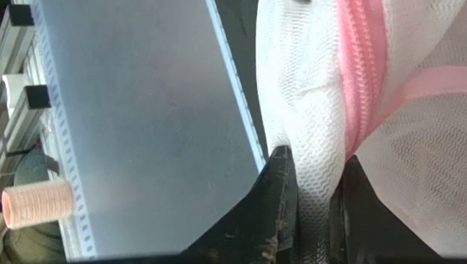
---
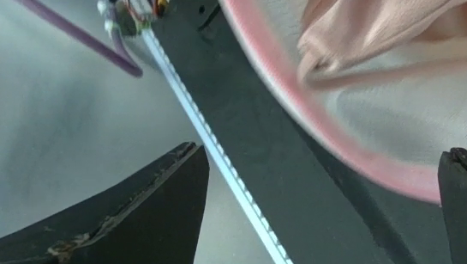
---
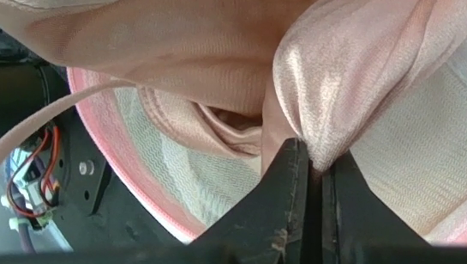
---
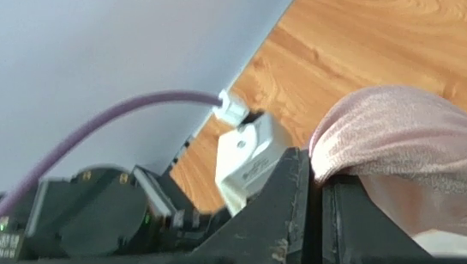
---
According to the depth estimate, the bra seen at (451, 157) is 12.3 cm from the camera.
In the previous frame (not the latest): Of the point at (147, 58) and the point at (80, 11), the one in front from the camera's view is the point at (80, 11).
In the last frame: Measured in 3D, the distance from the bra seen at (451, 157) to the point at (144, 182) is 75.9 cm.
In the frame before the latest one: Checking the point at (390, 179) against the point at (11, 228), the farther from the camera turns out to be the point at (11, 228).
